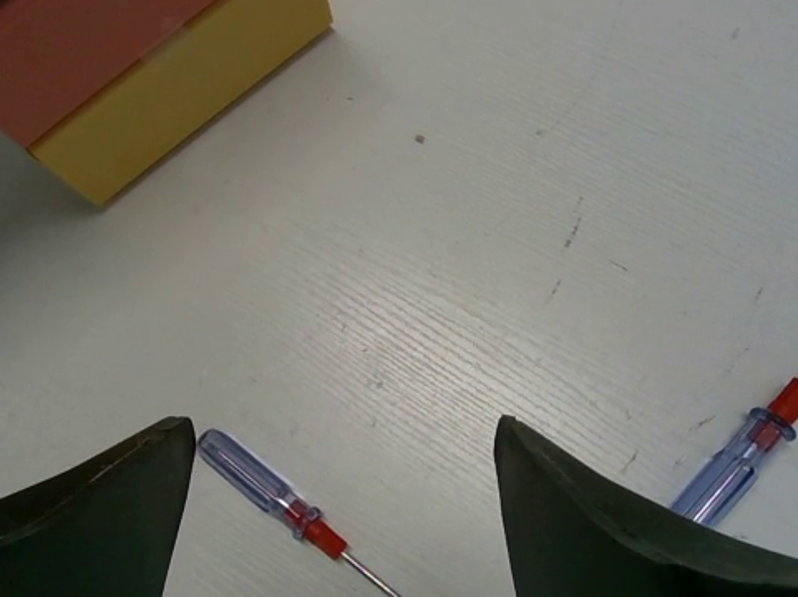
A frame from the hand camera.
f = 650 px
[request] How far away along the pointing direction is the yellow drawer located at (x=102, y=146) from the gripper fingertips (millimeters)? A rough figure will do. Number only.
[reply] 257
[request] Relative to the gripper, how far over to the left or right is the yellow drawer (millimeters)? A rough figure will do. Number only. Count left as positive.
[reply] +154
